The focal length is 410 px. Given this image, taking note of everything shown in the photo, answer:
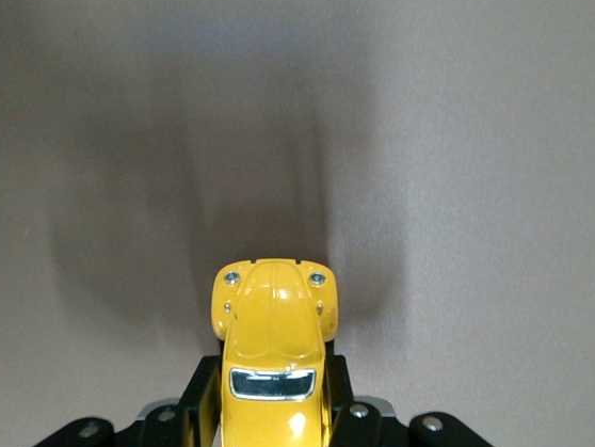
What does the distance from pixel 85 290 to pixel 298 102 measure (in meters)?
0.114

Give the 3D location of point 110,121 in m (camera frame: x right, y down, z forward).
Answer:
(-0.071, -0.039, 0.156)

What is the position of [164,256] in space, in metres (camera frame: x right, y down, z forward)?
(-0.053, 0.013, 0.165)

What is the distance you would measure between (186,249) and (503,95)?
0.439 feet

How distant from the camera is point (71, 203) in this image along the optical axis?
16.2 centimetres

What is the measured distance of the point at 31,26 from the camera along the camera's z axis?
0.151 m

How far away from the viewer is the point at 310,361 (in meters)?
0.136

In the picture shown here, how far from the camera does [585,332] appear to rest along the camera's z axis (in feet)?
0.543

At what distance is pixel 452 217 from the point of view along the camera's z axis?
0.159 meters

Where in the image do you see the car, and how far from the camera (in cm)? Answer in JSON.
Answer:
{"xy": [274, 367], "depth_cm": 13.5}

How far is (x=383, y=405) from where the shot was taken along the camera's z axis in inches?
5.20

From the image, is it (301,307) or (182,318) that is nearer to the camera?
(301,307)

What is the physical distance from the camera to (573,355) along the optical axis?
167mm

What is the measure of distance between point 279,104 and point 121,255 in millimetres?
87

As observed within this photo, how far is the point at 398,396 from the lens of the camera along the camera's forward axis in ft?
0.570

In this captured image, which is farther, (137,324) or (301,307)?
(137,324)

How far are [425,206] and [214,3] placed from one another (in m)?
0.108

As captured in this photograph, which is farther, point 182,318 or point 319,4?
point 182,318
